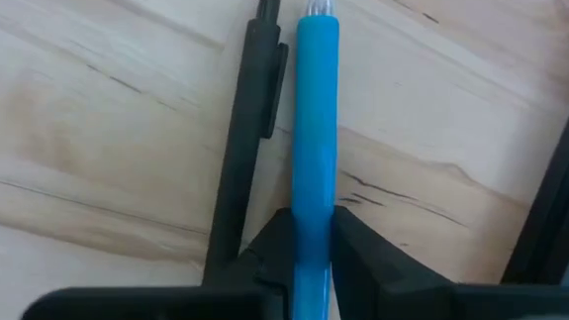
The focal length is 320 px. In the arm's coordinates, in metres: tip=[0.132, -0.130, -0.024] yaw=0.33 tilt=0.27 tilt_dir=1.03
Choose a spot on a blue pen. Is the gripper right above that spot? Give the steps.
Blue pen: at (319, 26)
Spot straight below the gripper: (308, 220)
Error right in the picture ≈ -0.001 m
Error up in the picture ≈ 0.059 m
Picture right, in the arm's axes = (cos(yaw), sin(yaw)) = (cos(0.33), sin(0.33)) = (0.946, 0.324)
Picture up, in the arm's axes = (-sin(yaw), cos(yaw)) = (-0.324, 0.946)
Move = error right × picture right + error up × picture up = -0.001 × (0.946, 0.324) + 0.059 × (-0.324, 0.946) = (-0.020, 0.055) m
New position = tip + move = (0.132, -0.130) + (-0.020, 0.055) = (0.112, -0.075) m
Distance to move = √((-0.020)² + 0.055²) = 0.059 m
Lined up (within 0.02 m)? 0.059 ≥ 0.02, so no
